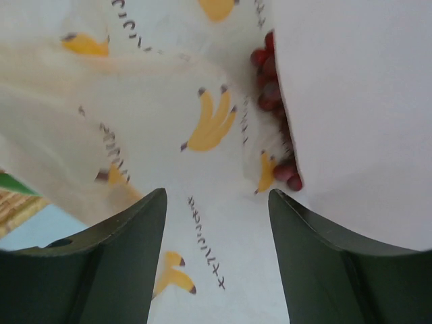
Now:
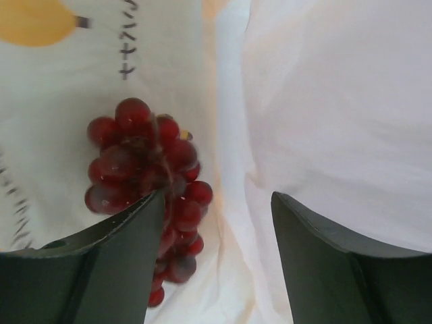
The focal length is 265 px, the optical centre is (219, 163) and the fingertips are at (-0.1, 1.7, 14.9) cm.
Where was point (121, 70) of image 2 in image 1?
[258, 23]
